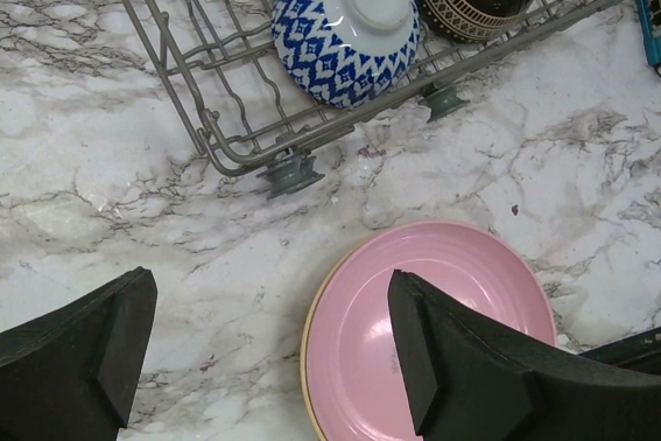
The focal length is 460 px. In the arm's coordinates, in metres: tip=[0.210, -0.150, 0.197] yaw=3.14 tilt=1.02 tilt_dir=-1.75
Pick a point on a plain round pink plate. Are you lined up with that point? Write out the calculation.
Plain round pink plate: pixel (353, 387)
Where the gripper would land if lowered vertically: (209, 282)
Offset right in the picture ≈ 0.105 m
Offset up in the picture ≈ -0.078 m
Picture right, in the arm's axes = (cos(yaw), sin(yaw)) = (cos(3.14), sin(3.14)) = (-1.000, 0.002)
Picture up, in the arm's axes = (-sin(yaw), cos(yaw)) = (-0.002, -1.000)
Move = offset right × picture right + offset up × picture up = 0.105 × (-1.000, 0.002) + (-0.078) × (-0.002, -1.000) = (-0.105, 0.078) m
New position = tip + move = (0.210, -0.150) + (-0.105, 0.078) = (0.105, -0.072) m
Length of the move = √((-0.105)² + 0.078²) = 0.131 m
Lined up (within 0.02 m)? 0.131 ≥ 0.02, so no
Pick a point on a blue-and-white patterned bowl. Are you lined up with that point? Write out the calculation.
Blue-and-white patterned bowl: pixel (346, 20)
Where the gripper would land if lowered vertically: (209, 282)
Offset right in the picture ≈ 0.079 m
Offset up in the picture ≈ 0.172 m
Picture right, in the arm's axes = (cos(yaw), sin(yaw)) = (cos(3.14), sin(3.14)) = (-1.000, 0.002)
Picture up, in the arm's axes = (-sin(yaw), cos(yaw)) = (-0.002, -1.000)
Move = offset right × picture right + offset up × picture up = 0.079 × (-1.000, 0.002) + 0.172 × (-0.002, -1.000) = (-0.079, -0.172) m
New position = tip + move = (0.210, -0.150) + (-0.079, -0.172) = (0.131, -0.322) m
Length of the move = √((-0.079)² + (-0.172)²) = 0.189 m
Lined up (within 0.02 m)? 0.189 ≥ 0.02, so no
